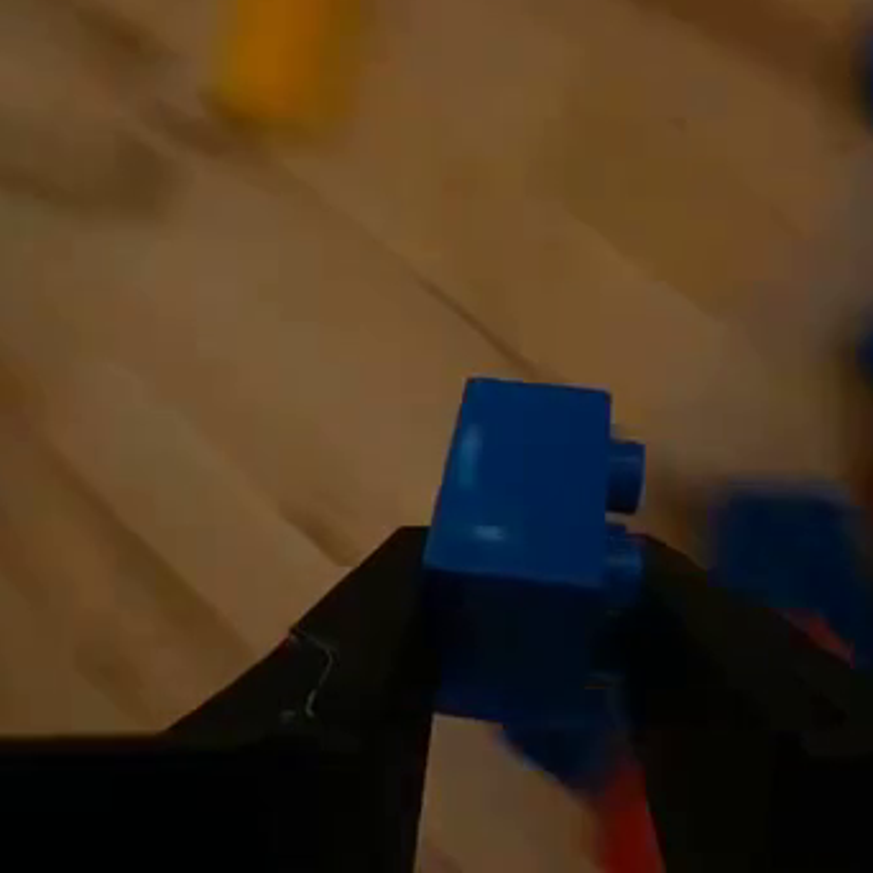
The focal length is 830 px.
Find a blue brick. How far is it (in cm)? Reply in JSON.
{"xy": [529, 557], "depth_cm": 8.9}
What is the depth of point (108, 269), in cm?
30.7
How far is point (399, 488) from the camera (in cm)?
27.6
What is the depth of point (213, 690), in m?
0.284
